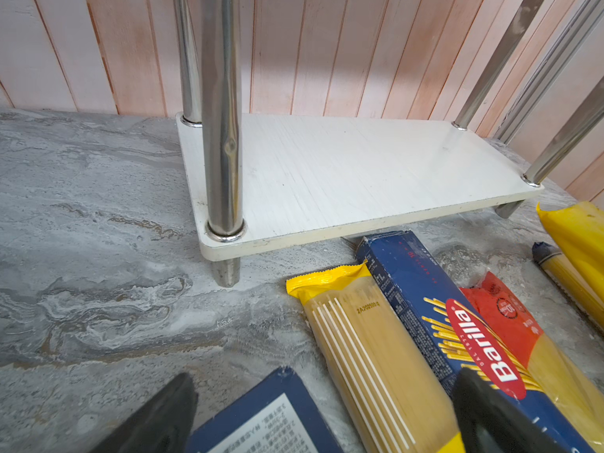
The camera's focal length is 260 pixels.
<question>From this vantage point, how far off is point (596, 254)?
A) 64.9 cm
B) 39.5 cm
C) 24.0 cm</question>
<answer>C)</answer>
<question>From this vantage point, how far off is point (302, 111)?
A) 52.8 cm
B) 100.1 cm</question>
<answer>A)</answer>
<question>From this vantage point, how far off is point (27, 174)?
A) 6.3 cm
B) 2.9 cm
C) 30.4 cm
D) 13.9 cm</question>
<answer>C)</answer>
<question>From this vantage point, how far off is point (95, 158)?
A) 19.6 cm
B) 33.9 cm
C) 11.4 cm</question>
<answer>B)</answer>
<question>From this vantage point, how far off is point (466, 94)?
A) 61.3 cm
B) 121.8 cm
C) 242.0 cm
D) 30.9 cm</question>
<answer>A)</answer>
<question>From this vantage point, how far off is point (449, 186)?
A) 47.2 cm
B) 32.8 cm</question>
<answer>B)</answer>
